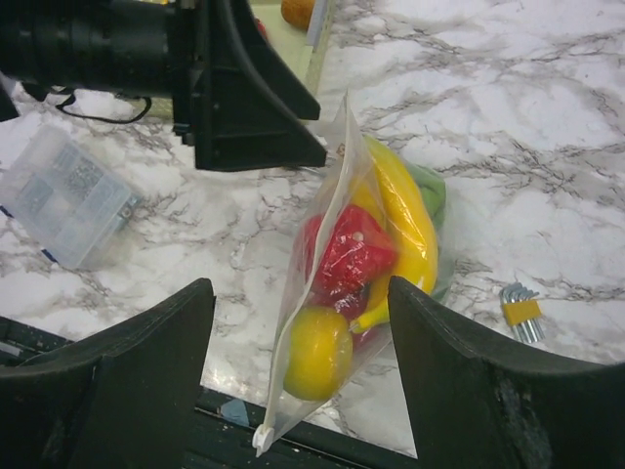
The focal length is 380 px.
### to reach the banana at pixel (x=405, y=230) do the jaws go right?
yes

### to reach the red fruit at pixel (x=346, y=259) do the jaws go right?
yes

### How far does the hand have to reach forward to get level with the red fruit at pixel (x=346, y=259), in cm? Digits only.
10

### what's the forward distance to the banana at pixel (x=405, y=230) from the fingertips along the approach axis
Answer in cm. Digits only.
12

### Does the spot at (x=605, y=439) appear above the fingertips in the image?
no

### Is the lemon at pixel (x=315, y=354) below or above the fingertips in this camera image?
below

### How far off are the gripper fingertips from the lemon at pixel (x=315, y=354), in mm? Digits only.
154

